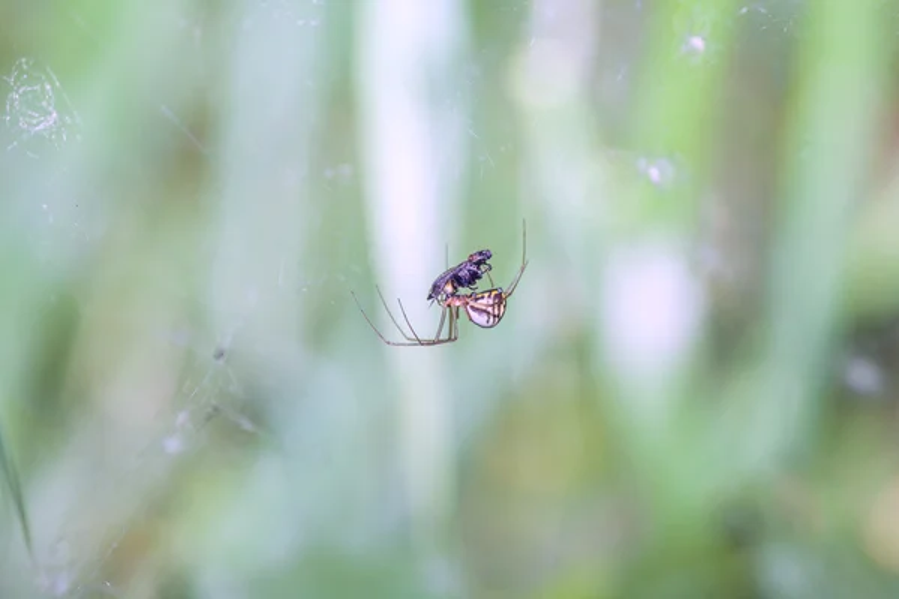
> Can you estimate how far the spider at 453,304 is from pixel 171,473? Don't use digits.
Three centimetres.
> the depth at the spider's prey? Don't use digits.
Eight centimetres.
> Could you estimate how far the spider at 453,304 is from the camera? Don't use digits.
Nine centimetres.
